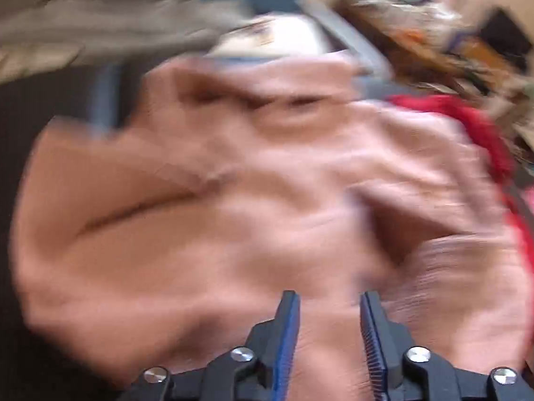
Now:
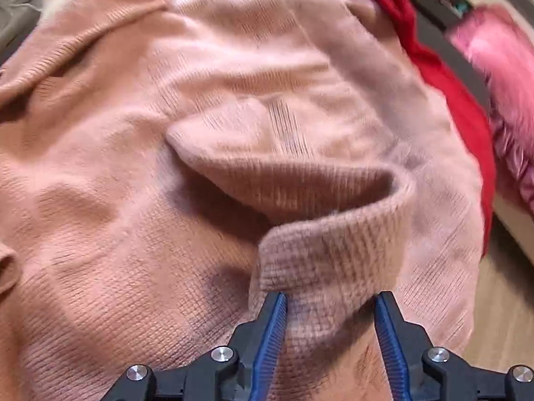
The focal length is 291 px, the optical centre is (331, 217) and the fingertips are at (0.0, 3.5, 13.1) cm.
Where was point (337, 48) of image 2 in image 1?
[459, 177]
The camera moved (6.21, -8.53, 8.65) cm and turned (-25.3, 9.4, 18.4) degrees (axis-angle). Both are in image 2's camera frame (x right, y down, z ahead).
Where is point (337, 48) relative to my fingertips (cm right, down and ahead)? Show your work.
In image 1: (459, 177)
Lens distortion: too large to triangulate
Depth by eye ≈ 26.2 cm
Right of the camera ≈ 0.6 cm
Down from the camera ≈ -17.4 cm
From the fingertips = (right, down, depth) - fingertips = (0.6, -17.4, 26.2) - (0.0, 3.5, 13.1) = (0.6, -20.9, 13.1) cm
Between the fingers? no
